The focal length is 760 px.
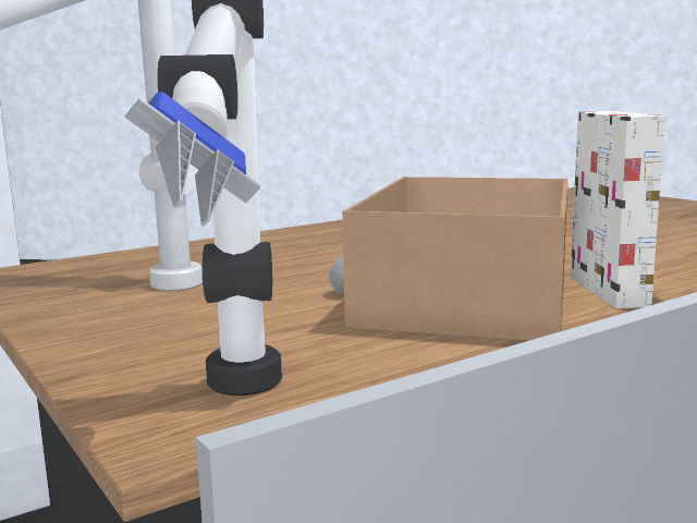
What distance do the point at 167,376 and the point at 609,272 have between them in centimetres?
68.5

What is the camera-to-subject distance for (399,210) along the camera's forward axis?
1.382 metres

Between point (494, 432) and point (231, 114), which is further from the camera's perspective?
point (231, 114)

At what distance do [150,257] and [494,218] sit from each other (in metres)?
0.838

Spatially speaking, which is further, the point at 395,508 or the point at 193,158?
the point at 193,158

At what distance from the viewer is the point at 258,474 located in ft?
1.503

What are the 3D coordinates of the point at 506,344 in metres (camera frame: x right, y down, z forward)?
(0.211, 0.111, 1.011)

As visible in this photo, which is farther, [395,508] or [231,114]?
[231,114]

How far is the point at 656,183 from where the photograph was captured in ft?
3.662

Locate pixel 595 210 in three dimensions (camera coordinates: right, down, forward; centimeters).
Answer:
(39.8, -8.2, 122.2)

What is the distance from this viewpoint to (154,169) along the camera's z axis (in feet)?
4.201

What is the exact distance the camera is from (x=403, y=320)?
1071 millimetres

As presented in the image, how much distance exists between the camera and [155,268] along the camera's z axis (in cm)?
133.2

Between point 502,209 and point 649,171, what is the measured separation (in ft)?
1.054

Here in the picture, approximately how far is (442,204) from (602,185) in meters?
0.319

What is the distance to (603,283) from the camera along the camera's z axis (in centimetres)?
119.8

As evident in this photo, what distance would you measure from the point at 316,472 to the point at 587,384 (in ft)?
0.863

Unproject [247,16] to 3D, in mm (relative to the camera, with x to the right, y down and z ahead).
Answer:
(-110, -268, 831)

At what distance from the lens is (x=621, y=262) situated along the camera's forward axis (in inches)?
44.88

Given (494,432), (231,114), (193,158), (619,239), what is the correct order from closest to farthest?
(494,432) → (193,158) → (231,114) → (619,239)

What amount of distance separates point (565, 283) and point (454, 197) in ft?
0.846

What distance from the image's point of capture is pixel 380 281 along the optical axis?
1067 millimetres

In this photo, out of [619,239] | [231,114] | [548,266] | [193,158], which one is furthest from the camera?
[619,239]
